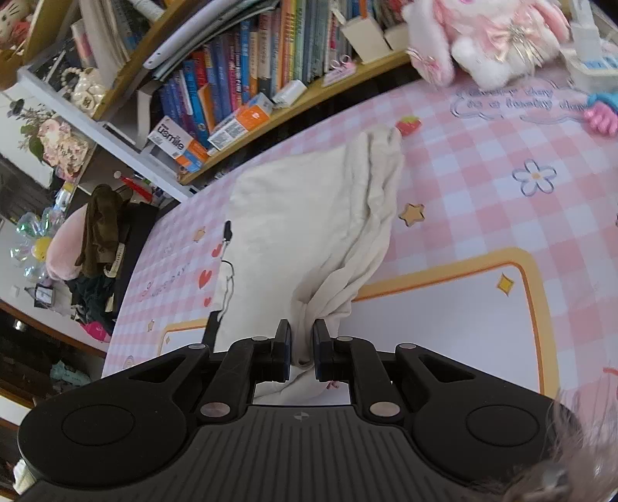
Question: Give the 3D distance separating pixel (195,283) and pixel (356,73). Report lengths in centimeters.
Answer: 42.6 cm

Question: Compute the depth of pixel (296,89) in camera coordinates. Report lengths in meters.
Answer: 0.453 m.

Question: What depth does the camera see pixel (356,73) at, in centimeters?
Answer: Around 38.3 cm.

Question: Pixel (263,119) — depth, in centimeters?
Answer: Pixel (263,119) sits about 50.2 cm away.

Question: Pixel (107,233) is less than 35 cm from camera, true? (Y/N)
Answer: N.

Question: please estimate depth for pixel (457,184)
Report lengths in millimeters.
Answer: It's roughly 232 mm from the lens.

